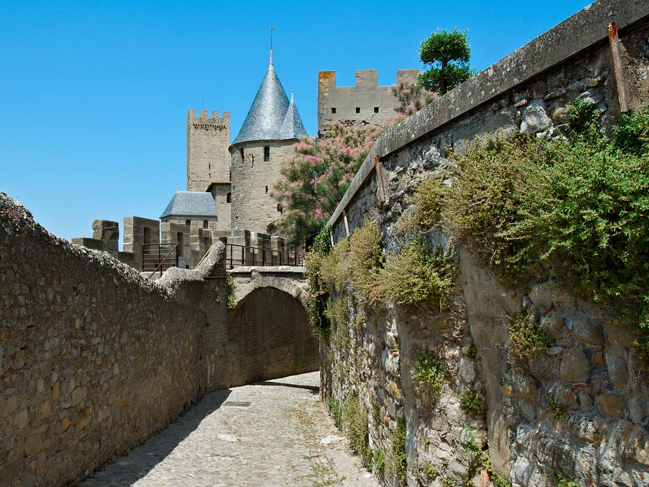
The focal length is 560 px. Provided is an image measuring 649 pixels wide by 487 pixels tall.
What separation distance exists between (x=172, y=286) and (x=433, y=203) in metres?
7.47

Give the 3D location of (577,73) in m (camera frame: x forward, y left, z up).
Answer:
(2.88, -1.30, 0.87)

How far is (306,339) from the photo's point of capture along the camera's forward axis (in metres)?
20.8

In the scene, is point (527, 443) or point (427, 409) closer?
point (527, 443)

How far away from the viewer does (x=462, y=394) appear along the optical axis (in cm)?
380

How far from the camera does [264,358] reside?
1753 cm

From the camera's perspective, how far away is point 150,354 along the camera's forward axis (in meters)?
8.73

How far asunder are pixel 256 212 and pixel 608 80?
31.4 metres

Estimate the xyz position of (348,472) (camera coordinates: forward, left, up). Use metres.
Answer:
(6.84, -0.29, -2.78)

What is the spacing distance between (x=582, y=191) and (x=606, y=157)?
18 centimetres

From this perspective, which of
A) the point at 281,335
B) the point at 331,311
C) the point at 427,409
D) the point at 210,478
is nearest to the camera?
the point at 427,409

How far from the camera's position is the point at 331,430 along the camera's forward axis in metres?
9.74

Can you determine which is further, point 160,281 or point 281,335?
point 281,335

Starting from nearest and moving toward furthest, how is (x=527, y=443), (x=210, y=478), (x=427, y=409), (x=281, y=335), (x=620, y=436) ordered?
(x=620, y=436) → (x=527, y=443) → (x=427, y=409) → (x=210, y=478) → (x=281, y=335)

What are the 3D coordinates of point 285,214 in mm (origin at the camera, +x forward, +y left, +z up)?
(21375, 1484, 1098)

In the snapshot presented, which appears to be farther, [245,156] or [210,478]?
[245,156]

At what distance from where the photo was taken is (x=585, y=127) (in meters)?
2.77

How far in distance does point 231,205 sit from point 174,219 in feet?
21.8

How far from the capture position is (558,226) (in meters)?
2.56

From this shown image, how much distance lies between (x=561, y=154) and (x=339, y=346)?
271 inches

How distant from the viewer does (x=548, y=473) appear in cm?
288

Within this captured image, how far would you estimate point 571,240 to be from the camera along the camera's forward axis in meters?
2.47

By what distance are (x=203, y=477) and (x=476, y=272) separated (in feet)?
16.6
